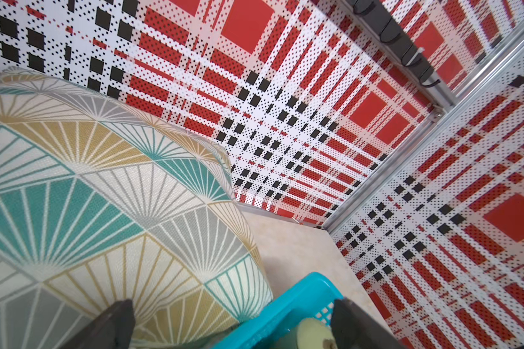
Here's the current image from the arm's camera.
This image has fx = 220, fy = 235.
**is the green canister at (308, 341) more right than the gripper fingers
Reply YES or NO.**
YES.

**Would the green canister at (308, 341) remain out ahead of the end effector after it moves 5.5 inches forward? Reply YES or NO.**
NO.

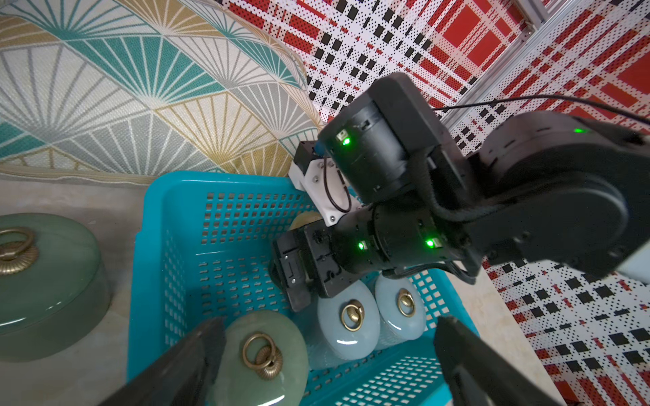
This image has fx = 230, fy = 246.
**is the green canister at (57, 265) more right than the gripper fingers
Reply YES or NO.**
NO.

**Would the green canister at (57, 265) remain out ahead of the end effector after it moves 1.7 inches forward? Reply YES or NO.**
YES.

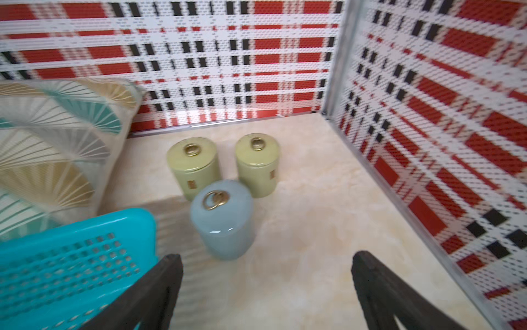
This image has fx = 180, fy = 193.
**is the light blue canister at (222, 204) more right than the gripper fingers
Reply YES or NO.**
NO.

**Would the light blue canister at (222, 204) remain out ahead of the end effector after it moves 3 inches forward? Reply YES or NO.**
YES.

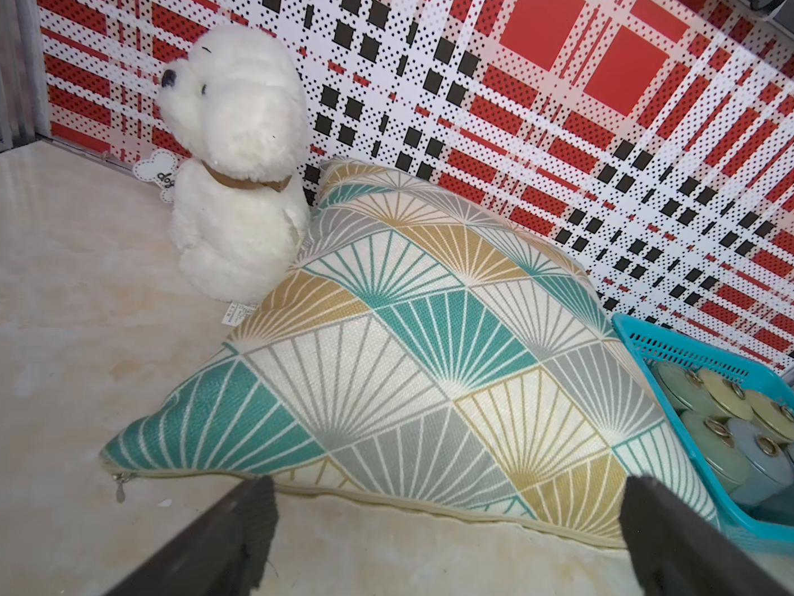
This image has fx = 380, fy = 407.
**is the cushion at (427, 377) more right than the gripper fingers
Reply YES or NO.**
NO.

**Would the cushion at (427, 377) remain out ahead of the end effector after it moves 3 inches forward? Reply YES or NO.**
YES.

